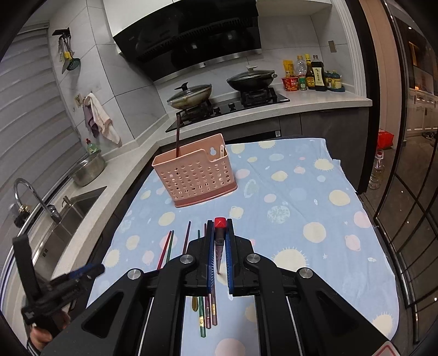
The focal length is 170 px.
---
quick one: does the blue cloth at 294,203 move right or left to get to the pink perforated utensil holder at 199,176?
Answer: left
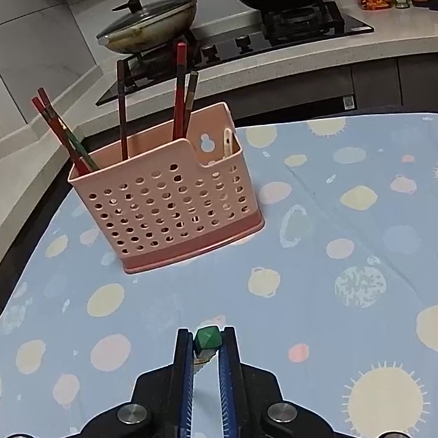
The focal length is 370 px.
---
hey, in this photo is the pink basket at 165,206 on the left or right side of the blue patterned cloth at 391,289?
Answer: left
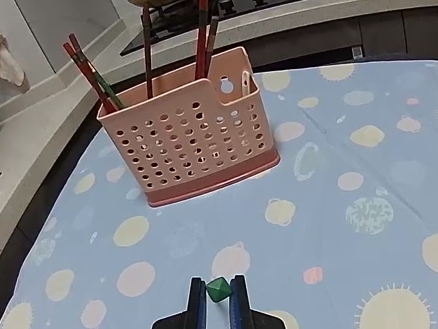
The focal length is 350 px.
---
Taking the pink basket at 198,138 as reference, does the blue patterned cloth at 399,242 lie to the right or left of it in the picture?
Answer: right
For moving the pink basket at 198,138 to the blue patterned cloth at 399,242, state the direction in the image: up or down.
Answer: down
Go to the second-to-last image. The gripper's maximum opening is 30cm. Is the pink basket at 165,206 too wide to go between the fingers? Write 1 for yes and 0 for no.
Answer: 0
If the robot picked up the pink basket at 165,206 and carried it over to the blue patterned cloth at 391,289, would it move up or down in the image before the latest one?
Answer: down
